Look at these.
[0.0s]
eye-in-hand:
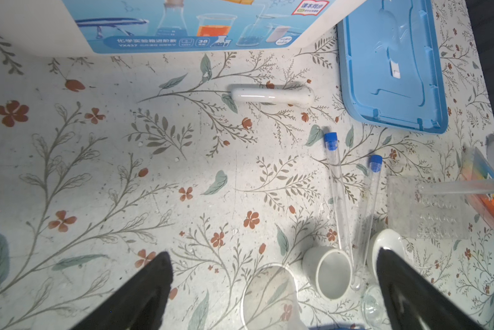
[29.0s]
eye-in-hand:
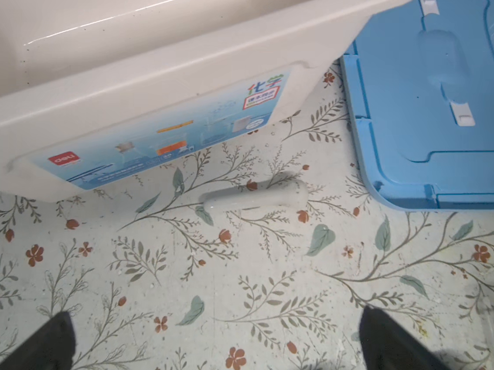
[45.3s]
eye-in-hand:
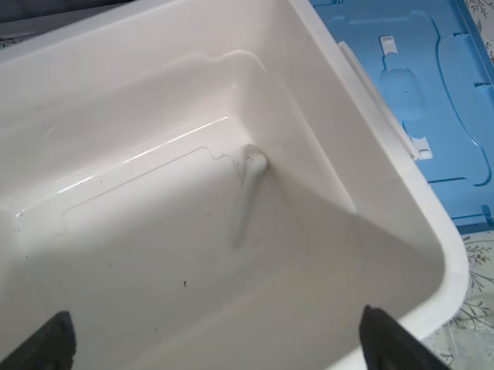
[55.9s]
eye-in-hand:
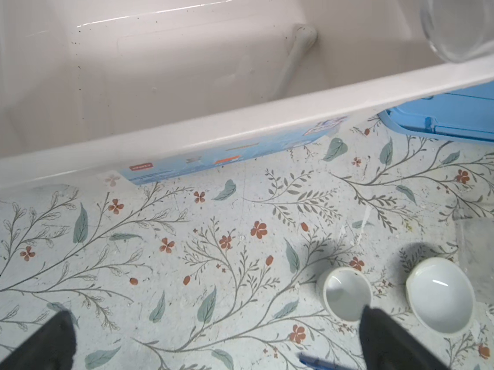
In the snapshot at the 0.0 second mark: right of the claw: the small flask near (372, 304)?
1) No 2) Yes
2

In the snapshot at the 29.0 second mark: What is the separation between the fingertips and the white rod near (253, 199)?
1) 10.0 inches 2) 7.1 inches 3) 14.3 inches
2

